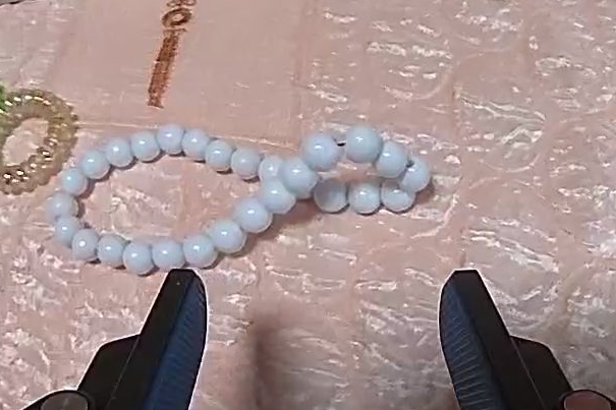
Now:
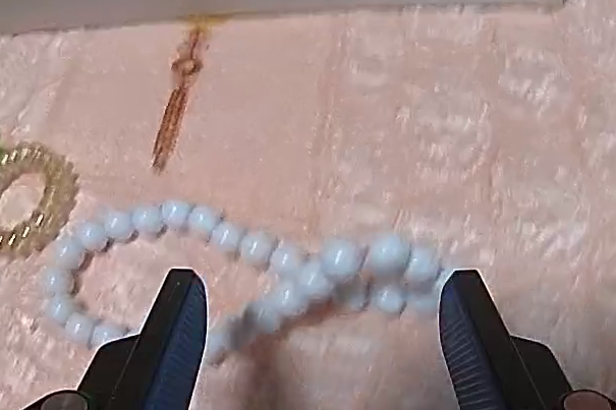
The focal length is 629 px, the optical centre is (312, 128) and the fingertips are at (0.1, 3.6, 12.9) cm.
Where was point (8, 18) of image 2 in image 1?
out of view
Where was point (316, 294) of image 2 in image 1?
[300, 190]
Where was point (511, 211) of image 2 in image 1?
[473, 122]
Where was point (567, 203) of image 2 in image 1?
[523, 115]
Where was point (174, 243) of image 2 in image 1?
[171, 165]
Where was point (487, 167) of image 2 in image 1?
[449, 87]
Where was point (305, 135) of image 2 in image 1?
[286, 69]
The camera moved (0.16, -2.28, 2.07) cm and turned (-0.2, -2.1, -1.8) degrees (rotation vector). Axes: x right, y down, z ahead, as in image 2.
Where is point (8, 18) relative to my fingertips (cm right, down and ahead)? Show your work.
Same point in image 1: out of view, so can't triangulate
Depth ~ 23.9 cm
Right of the camera ~ -12.7 cm
Down from the camera ~ -4.6 cm
From the fingertips = (right, down, depth) - fingertips = (-12.7, -4.6, 23.9) - (0.1, 3.6, 12.9) = (-12.8, -8.2, 11.0) cm
Is that point where the fingertips would close? no
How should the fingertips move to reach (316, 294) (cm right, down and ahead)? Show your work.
Same point in image 1: (300, 190)
Lens distortion: small
Without the rotation = (300, 190) rotated by (0.2, 2.1, 1.8) degrees = (321, 188)
Parallax in y = 188 - 294 = -106 px
Pixels from centre = 188 - 128 = 60 px
Depth = (focal length * move down - pixels from centre * move ahead) / parallax = (629 * (-2.28) - 60 * 2.07) / (-106) = (-1434.12 - 124.2) / (-106) = -1558.32 / (-106) = 14.7 cm
Right of the camera = (x - centre x) * depth / focal length = (316 - 312) * 14.7 / 629 = 0.1 cm
Down from the camera = (y - centre y) * depth / focal length = (294 - 128) * 14.7 / 629 = 3.9 cm
From the fingertips = (right, down, depth) - fingertips = (0.1, 3.9, 14.7) - (0.1, 3.6, 12.9) = (0.0, 0.3, 1.8) cm
Is that point where the fingertips would close? no
